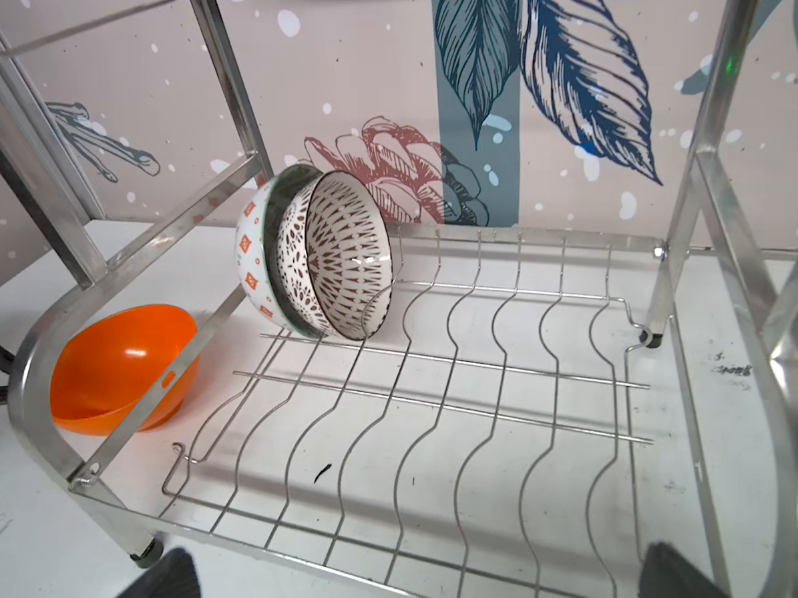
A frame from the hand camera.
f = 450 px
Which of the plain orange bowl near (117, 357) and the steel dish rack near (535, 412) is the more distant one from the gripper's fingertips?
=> The plain orange bowl
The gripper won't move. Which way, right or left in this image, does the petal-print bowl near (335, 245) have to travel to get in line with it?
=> Right
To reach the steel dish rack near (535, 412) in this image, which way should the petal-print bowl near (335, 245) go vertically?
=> Down
